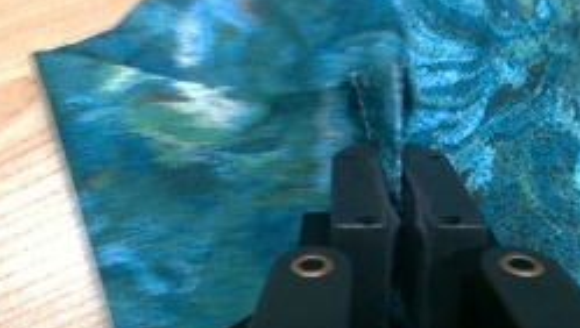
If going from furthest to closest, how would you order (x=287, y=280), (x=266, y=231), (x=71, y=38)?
(x=71, y=38) → (x=266, y=231) → (x=287, y=280)

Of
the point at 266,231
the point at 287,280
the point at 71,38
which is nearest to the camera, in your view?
the point at 287,280

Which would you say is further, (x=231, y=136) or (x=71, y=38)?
(x=71, y=38)

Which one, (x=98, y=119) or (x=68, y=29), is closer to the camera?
(x=98, y=119)

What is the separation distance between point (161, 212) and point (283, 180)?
2.3 centimetres

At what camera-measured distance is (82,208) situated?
11.3cm

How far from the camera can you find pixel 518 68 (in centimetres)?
10.5

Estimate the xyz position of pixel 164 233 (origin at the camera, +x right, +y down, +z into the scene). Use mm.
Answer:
(-23, 13, 96)

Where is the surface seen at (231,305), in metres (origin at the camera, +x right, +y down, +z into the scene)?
(-0.010, 0.025, 0.091)

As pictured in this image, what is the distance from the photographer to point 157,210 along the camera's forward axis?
0.319 feet

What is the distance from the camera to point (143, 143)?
101 mm

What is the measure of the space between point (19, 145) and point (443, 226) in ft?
0.332

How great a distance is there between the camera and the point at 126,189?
99 mm

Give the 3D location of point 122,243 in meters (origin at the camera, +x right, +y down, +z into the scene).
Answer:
(-0.031, 0.015, 0.098)

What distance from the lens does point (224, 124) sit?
4.02 inches

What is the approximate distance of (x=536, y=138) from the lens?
0.095m

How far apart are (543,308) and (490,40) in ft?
0.225

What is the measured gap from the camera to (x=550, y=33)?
0.111 meters

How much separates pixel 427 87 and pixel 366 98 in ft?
0.043

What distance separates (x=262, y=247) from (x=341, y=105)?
0.032m

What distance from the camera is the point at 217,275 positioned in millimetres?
93

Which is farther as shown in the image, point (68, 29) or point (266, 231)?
point (68, 29)
